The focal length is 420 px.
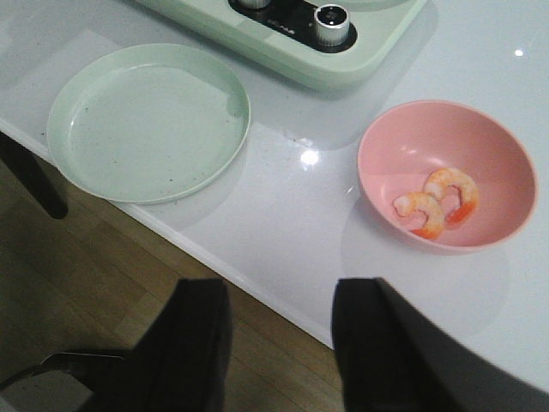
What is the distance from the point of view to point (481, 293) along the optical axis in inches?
13.28

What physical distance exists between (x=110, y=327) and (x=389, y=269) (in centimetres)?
94.9

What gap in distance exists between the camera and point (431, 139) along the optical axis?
0.371 meters

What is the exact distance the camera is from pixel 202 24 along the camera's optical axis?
421 millimetres

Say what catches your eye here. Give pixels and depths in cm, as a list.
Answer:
- pink bowl (399, 146): 37.0 cm

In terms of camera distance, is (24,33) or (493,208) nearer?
(493,208)

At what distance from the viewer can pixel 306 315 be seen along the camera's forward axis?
0.329m

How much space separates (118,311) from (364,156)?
97.0 centimetres

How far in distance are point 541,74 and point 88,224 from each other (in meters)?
1.153

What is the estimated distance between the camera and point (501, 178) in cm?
34.8

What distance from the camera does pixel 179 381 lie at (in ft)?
0.249

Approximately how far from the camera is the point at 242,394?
3.306ft

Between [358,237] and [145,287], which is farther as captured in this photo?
[145,287]

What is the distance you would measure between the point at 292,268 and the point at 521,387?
0.912 ft

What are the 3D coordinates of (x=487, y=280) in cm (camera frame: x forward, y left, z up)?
(34.2, -17.3, -6.8)

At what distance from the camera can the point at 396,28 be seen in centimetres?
39.6

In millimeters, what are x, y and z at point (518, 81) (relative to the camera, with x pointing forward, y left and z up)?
(448, -259, 121)

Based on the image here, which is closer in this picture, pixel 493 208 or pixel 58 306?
pixel 493 208
